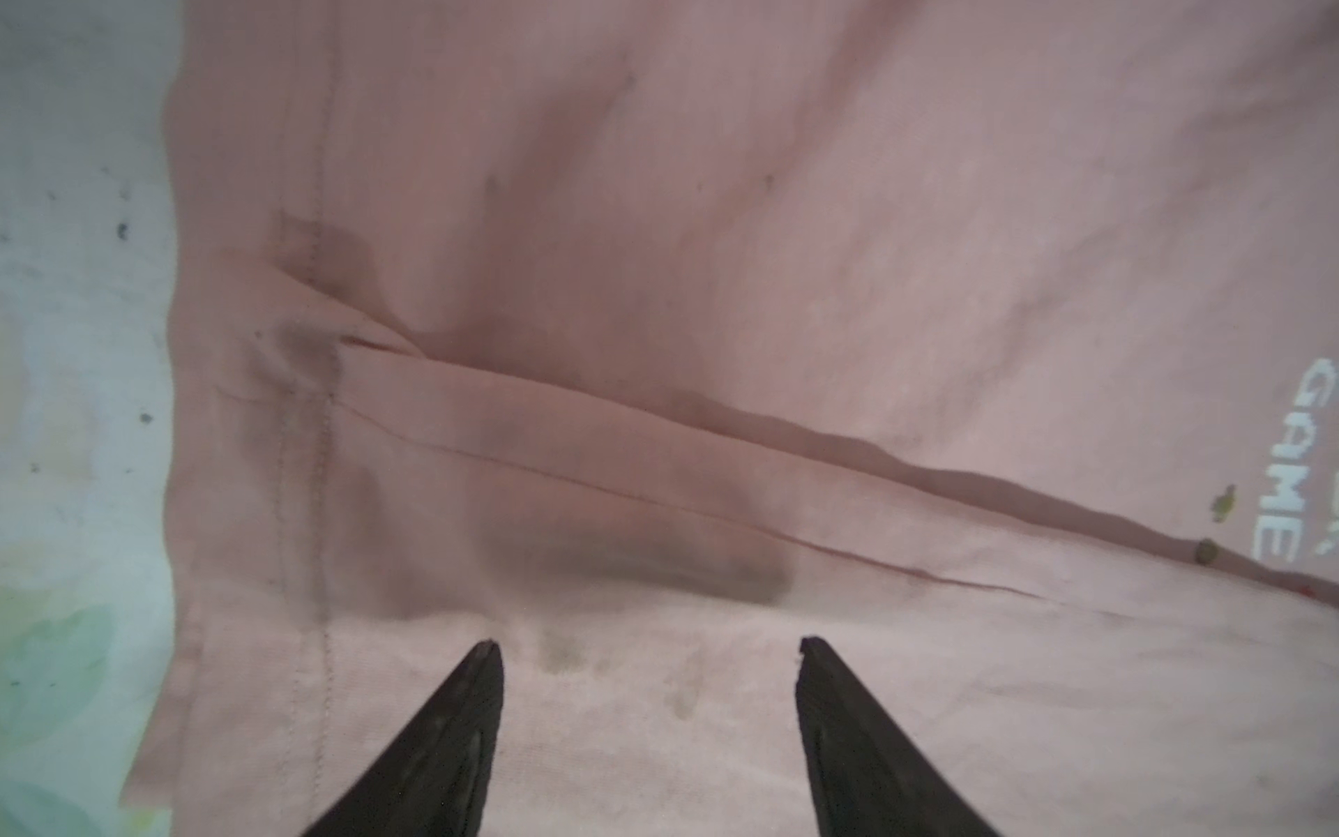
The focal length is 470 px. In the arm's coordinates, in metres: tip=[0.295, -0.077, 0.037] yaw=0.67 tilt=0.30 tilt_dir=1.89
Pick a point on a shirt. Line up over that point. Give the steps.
Shirt: at (724, 217)
Going straight down, the gripper lands at: (639, 610)
Offset right in the image ≈ 0.019 m
Offset up in the image ≈ 0.086 m
Image right, in the arm's axes = (cos(yaw), sin(yaw)) = (cos(0.67), sin(0.67)) = (0.784, 0.621)
Image up, in the arm's axes = (-sin(yaw), cos(yaw)) = (-0.621, 0.784)
Move = offset right × image right + offset up × image up = 0.019 × (0.784, 0.621) + 0.086 × (-0.621, 0.784) = (-0.039, 0.079) m
Goal = tip + move = (0.295, -0.077) + (-0.039, 0.079) = (0.256, 0.002) m
Distance to move = √((-0.039)² + 0.079²) = 0.088 m
Lined up already (within 0.02 m)? 0.088 ≥ 0.02, so no
